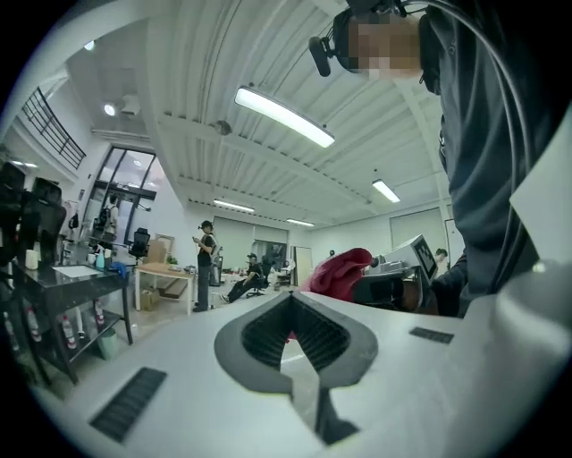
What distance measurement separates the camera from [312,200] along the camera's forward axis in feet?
13.046

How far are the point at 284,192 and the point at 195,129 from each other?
2.539m

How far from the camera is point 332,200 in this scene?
12.598 ft

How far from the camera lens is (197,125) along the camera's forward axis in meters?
1.477

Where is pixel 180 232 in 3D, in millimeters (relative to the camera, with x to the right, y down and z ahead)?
(-3820, 224, 3967)

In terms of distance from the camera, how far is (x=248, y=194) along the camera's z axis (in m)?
3.807

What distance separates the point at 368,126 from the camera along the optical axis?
1452 mm

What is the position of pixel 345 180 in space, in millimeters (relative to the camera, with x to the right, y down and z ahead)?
(1265, -1026, 2821)

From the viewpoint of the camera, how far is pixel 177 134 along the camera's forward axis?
160.0 cm

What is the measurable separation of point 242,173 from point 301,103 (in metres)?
1.950

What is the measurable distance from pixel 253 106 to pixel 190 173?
8.811ft

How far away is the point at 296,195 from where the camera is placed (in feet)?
12.274

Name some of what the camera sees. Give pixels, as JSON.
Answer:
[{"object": "cloth", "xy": [342, 271]}]

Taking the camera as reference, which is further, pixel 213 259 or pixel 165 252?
pixel 165 252

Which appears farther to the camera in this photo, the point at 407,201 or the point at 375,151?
the point at 407,201

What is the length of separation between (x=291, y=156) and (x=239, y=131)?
0.973m

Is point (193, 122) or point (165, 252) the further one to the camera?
point (165, 252)

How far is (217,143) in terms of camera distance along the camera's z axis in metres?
1.715
